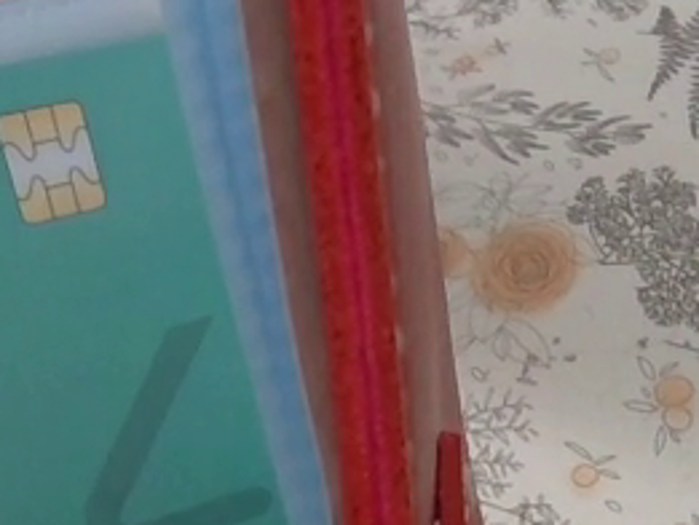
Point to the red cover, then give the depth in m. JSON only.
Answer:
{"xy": [354, 132], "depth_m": 0.061}

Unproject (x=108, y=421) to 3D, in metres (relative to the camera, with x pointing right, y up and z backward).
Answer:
(-0.026, -0.017, -0.114)

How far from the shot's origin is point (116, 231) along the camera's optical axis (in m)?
0.111

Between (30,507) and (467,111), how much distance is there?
36.5 cm

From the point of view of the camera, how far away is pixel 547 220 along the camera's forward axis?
1.349ft

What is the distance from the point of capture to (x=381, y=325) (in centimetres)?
6.2

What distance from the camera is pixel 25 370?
0.363 feet

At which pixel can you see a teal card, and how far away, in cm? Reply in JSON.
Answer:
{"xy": [33, 454], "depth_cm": 11.2}

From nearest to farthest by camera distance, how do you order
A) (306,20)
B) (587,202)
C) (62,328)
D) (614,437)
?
(306,20)
(62,328)
(614,437)
(587,202)

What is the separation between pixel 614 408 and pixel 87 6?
28.8 centimetres

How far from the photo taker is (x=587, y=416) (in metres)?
0.363

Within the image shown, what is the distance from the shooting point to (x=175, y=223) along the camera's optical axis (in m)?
0.113

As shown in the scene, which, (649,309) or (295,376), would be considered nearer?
(295,376)

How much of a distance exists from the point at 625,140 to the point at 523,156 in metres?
0.041

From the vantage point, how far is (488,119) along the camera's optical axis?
449mm

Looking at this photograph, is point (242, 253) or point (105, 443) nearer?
point (242, 253)

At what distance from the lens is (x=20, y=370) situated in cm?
11.0

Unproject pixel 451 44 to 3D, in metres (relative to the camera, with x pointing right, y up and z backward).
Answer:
(0.046, 0.098, -0.479)
